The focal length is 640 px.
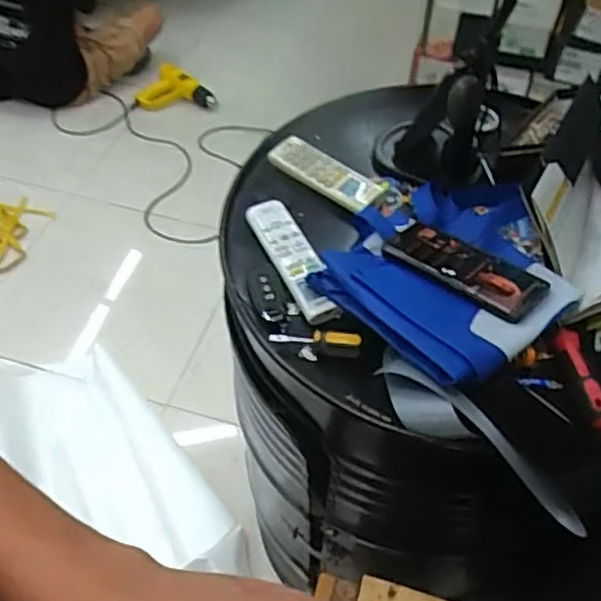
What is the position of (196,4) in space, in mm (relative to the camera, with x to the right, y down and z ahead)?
(-415, -1184, 2616)

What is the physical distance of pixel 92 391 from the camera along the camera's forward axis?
5.735 feet

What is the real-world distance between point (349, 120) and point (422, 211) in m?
0.199

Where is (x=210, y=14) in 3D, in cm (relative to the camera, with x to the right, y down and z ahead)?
(-35.8, -114.3, 260.6)

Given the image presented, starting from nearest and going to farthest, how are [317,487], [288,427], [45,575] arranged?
[45,575]
[288,427]
[317,487]

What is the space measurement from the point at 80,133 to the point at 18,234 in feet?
1.743

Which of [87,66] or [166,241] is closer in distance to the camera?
[166,241]

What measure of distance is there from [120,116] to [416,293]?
2.015 meters

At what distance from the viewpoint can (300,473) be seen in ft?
2.560

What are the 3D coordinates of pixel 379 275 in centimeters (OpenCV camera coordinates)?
(8.2, -2.6, 66.0)

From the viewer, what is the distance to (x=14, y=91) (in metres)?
2.557

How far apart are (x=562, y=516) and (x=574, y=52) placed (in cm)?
181.3

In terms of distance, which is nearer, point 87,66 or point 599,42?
point 599,42

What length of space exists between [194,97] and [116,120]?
0.310 m

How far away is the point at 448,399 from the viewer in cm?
57.8

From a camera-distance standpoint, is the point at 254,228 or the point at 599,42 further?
the point at 599,42

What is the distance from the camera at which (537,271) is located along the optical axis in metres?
0.670

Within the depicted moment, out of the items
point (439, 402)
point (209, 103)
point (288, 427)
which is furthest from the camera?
point (209, 103)

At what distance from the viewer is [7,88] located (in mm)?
2511

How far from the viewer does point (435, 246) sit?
0.696 meters

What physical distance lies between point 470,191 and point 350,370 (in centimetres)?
26.8

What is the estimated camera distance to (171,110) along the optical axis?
240.8 cm

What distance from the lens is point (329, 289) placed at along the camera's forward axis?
670 millimetres
